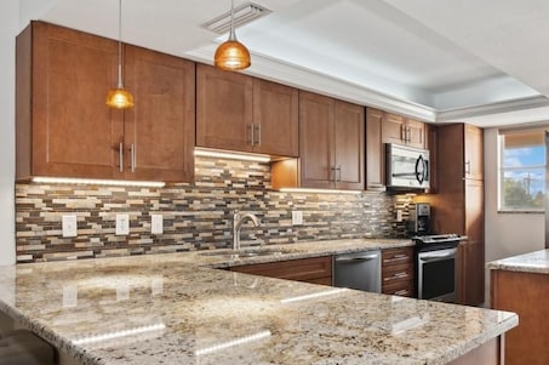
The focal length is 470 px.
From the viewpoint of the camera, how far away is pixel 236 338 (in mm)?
1007

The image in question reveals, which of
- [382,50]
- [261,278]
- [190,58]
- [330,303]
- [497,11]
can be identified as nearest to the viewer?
[330,303]

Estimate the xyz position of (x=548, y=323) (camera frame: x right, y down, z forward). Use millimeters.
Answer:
(1376, 705, 2257)

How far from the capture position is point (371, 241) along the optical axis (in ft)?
13.6

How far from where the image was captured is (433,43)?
3.63 metres

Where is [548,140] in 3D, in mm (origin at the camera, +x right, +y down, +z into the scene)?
(2080, -324, 3481)

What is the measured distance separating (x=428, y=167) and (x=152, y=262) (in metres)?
3.35

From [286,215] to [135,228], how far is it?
1.36 m

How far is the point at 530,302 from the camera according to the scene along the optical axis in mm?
2329

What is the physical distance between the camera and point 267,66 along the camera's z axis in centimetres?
333

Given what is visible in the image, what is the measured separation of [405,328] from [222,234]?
8.20 ft

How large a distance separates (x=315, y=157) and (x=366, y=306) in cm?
255

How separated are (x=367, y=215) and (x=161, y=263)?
2637 mm

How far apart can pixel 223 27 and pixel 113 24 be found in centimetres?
55

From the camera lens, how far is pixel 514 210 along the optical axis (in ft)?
16.5

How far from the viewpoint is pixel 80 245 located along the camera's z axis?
279cm

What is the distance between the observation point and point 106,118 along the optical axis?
2.66 m

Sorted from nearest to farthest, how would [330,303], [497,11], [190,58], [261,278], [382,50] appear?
[330,303]
[261,278]
[497,11]
[190,58]
[382,50]

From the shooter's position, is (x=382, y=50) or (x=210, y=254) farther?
(x=382, y=50)

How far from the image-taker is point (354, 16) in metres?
3.19

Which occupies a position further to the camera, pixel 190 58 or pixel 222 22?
pixel 190 58

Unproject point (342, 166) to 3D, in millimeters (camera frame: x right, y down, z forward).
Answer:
(584, -133, 4039)
